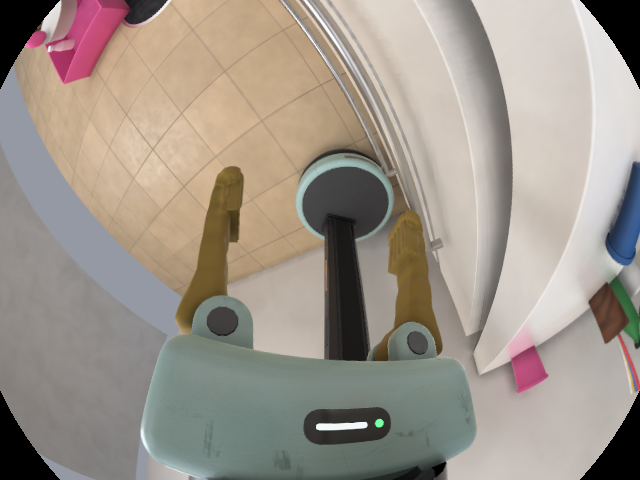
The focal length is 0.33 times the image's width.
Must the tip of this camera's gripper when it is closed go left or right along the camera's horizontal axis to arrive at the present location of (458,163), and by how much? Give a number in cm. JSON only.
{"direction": "right", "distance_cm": 15.9}

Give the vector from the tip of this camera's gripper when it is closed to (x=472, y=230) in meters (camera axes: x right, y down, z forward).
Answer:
(0.207, 0.009, 0.106)

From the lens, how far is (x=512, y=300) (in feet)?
0.626

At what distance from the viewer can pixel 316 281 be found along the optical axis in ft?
3.656

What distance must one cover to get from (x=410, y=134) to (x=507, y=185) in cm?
21.9

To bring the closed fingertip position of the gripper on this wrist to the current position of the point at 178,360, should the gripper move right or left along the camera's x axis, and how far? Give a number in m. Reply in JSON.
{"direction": "left", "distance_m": 0.031}

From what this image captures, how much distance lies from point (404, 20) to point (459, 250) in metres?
0.370

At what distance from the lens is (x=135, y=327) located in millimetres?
2271

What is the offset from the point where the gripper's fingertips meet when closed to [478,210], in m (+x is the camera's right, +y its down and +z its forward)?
(0.185, -0.012, 0.067)

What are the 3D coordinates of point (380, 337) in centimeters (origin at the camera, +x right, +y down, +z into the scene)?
(22.8, 36.8, 72.5)

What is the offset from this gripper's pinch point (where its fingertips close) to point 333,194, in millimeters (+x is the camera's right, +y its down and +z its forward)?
(53, -161, 710)

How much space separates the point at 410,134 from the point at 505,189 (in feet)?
0.716

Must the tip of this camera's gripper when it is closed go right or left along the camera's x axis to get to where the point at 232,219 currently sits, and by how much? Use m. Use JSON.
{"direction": "left", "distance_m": 0.043}

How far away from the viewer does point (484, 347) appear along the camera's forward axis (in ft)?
1.170

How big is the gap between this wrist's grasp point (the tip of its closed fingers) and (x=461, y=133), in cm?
16.0

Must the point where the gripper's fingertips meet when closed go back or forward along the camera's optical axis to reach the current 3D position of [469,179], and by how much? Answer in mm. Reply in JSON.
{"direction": "forward", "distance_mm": 55}

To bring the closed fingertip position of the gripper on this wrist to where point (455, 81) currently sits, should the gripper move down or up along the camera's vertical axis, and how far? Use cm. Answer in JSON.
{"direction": "up", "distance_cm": 11.0}

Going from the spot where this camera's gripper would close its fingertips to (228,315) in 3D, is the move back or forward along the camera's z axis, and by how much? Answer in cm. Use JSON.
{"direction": "back", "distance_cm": 8.0}

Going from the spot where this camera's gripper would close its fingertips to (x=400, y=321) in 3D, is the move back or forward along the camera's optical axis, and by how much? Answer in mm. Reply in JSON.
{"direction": "back", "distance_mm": 50}

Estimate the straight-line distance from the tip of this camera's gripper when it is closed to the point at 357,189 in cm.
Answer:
73.1
